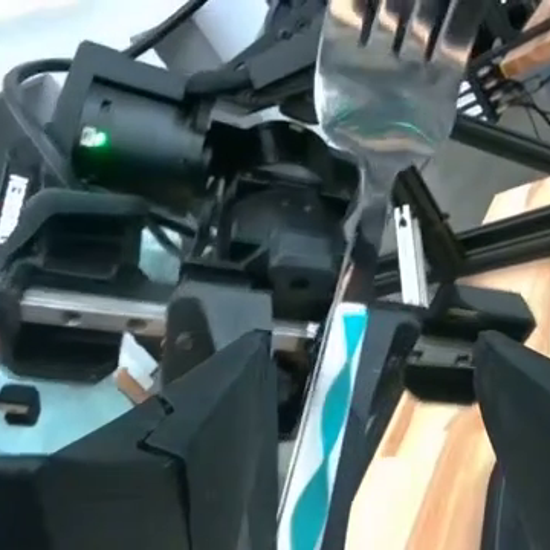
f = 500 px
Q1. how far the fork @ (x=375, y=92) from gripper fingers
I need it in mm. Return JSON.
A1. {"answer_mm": 56}

